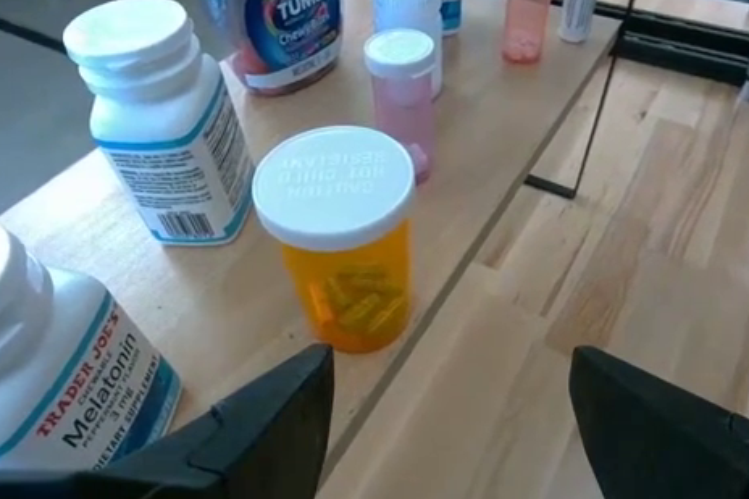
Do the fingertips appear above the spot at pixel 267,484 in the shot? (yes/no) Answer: yes
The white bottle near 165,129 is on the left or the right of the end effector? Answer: left
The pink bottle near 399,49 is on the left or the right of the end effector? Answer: left
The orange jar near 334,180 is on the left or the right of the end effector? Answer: left
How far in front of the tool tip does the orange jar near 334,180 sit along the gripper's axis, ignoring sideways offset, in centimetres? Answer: 4.8 cm
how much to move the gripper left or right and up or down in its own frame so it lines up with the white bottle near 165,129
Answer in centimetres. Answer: 9.5 cm left / 4.3 cm up
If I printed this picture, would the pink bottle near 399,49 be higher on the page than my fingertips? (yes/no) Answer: yes
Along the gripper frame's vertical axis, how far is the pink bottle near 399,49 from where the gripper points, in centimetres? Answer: 7.0 cm up
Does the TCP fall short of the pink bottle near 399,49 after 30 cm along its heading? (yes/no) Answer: no
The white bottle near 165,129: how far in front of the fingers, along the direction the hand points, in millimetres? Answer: 86 mm
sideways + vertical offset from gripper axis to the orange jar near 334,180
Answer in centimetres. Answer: 3.2 cm left / 3.2 cm up
